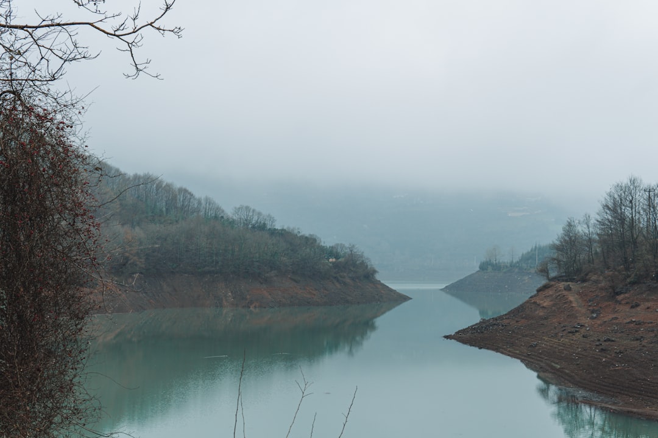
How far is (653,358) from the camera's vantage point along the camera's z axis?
2373 cm

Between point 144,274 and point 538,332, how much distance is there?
5363 centimetres

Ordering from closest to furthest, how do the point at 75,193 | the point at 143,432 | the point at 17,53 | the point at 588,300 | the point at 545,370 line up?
1. the point at 17,53
2. the point at 75,193
3. the point at 143,432
4. the point at 545,370
5. the point at 588,300

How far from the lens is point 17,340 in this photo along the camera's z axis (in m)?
3.63

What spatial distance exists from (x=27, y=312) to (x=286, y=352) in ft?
111

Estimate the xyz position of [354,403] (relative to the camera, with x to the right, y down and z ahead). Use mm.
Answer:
(1141, 8145, 21531)

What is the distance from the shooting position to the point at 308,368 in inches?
1187

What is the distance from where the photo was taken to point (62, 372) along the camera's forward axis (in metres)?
3.89

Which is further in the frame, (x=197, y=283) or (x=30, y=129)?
(x=197, y=283)

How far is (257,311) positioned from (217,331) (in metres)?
21.8

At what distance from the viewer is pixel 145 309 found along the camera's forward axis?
6419 centimetres

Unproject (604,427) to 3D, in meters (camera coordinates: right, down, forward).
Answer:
(10.03, 7.59, 17.78)

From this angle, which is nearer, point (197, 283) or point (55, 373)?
point (55, 373)

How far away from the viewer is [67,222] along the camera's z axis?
395 centimetres

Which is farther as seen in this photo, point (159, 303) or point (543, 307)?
point (159, 303)

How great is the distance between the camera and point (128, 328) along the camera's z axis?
46.4 meters

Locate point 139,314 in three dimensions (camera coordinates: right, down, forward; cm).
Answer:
(-2326, 1172, 6009)

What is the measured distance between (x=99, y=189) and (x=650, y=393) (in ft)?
77.2

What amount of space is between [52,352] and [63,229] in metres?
1.00

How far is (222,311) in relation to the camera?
219 feet

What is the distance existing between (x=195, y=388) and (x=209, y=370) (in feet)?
15.4

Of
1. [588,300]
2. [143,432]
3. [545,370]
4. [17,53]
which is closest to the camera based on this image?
[17,53]

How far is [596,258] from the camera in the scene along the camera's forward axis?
4991 centimetres
